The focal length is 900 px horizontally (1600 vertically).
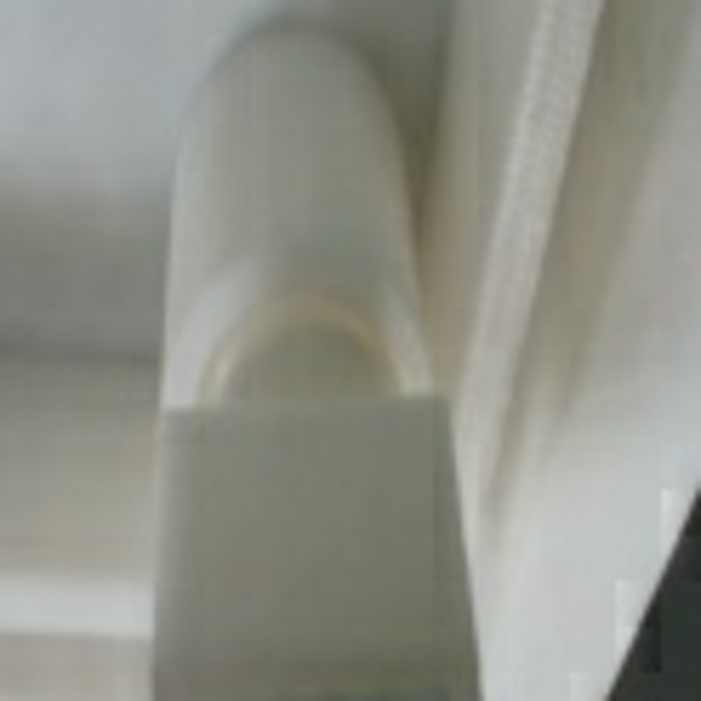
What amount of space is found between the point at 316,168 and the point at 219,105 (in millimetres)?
23

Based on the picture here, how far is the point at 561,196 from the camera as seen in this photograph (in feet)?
0.354

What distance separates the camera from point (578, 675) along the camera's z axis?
5.76 inches

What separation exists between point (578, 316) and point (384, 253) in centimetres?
3.2

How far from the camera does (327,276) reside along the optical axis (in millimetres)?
92

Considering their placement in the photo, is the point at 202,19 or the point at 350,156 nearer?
the point at 350,156

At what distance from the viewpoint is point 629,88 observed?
0.336 ft

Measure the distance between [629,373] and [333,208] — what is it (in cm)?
4.6

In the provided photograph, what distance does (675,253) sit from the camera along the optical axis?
11.1 centimetres

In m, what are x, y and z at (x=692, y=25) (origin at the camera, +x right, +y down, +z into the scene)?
(0.035, -0.019, 0.099)

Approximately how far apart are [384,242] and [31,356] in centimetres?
7.0

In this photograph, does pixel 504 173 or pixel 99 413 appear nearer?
pixel 504 173

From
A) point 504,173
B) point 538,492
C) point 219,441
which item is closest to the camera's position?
point 219,441

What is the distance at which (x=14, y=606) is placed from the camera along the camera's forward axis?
4.92 inches

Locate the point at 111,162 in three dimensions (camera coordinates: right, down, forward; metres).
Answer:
(-0.035, -0.015, 0.128)

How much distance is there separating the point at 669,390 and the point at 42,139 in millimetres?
87

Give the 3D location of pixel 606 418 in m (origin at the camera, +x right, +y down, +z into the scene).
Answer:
(0.034, 0.005, 0.123)

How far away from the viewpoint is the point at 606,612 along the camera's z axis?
0.140 m

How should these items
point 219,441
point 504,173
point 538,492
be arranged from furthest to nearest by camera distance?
1. point 538,492
2. point 504,173
3. point 219,441

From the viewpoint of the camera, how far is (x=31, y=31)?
119 mm

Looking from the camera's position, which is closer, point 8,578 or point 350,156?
point 350,156

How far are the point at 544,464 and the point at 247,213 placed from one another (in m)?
0.052

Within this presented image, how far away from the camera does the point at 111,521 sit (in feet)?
0.428
